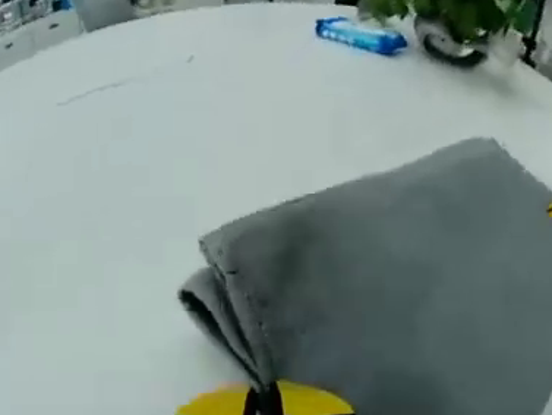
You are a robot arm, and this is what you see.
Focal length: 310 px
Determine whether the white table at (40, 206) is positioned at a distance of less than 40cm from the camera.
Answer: Yes.
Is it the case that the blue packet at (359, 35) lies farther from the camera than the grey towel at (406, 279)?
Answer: Yes.
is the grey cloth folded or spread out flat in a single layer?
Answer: It's folded, with layers showing at its left edge.
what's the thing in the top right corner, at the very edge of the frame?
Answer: It's a green leafy plant, only partly in view.
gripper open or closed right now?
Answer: closed, pinching the cloth edge
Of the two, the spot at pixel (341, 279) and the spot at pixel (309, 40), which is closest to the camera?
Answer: The spot at pixel (341, 279).
